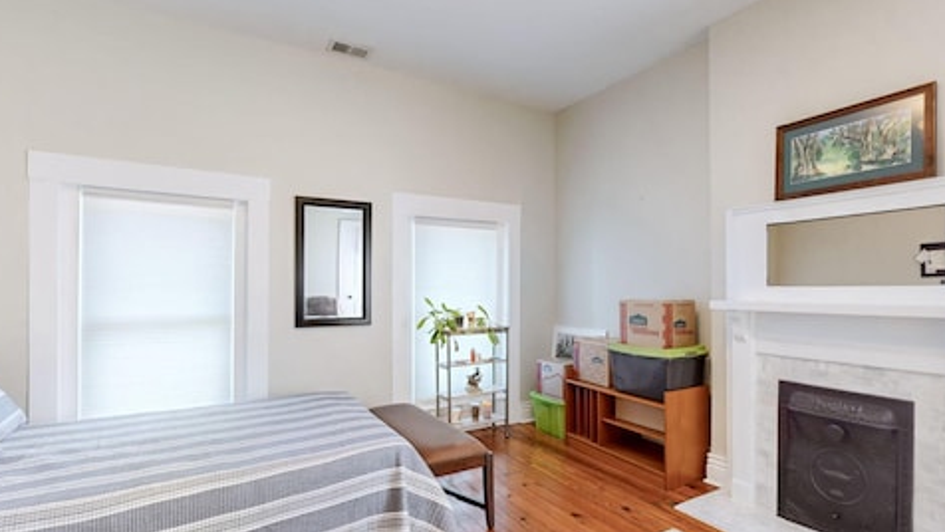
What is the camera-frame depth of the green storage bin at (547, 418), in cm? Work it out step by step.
Edges: (531, 392), (563, 438)
Physical size across the line of sight ≈ 45.5 cm
Size in the image = √((563 − 531)² + (438 − 392)²) = 56 px
Focal length ≈ 490 px
Distance from the camera = focal length × physical size / size in the image = 490 × 45.5 / 56 = 398.1 cm
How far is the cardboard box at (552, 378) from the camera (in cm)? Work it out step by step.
Edges: (557, 358), (557, 399)
Physical size across the line of sight ≈ 33.0 cm
Size in the image = 399 − 358 = 41 px
Distance from the camera = focal length × physical size / size in the image = 490 × 33.0 / 41 = 394.4 cm
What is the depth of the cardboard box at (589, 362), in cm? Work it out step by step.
Edges: (592, 336), (592, 383)
Physical size across the line of sight ≈ 34.2 cm
Size in the image = 383 − 336 = 47 px
Distance from the camera = focal length × physical size / size in the image = 490 × 34.2 / 47 = 356.6 cm
